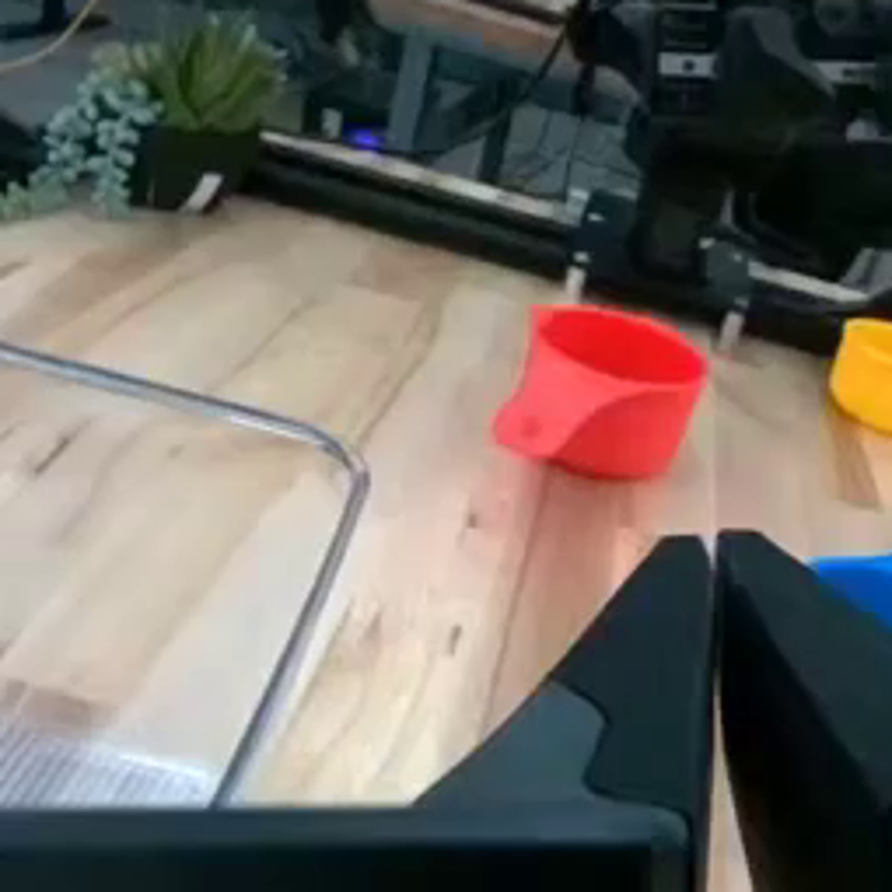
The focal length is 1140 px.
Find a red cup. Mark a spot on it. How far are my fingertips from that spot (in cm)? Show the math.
Where the fingertips would meet: pixel (710, 584), depth ≈ 11.0 cm
Red cup: pixel (599, 411), depth ≈ 50.1 cm
Ahead = object depth − fingertip depth = 50.1 − 11.0 = 39.1 cm
Right of the fingertips ≈ -1.2 cm
Down from the fingertips ≈ -0.8 cm
Total distance = √(ahead² + right² + down²) = √(39.1² + (-1.2)² + (-0.8)²) = 39.1 cm
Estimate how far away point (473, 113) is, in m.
2.778
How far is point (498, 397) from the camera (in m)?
0.561
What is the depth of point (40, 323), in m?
0.502
